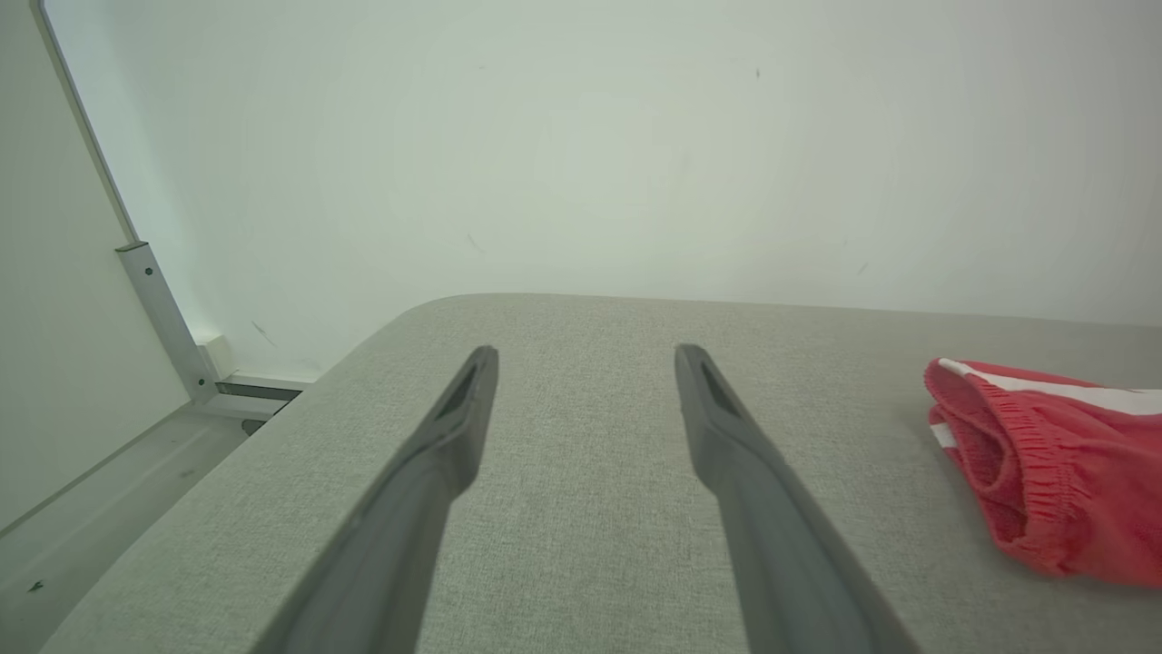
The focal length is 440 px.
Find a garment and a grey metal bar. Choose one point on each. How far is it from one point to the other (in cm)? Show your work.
Garment: at (1050, 439), depth ≈ 21.0 cm
Grey metal bar: at (139, 262), depth ≈ 79.3 cm
Gap in the image plane ≈ 108.7 cm
Depth gap = 79.3 − 21.0 = 58.3 cm
Distance = √(gap in the image plane² + depth gap²) = √(108.7² + 58.3²) = 123.3 cm
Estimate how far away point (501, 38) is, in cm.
58.6
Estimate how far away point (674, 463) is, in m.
0.282
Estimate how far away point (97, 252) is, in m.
0.732
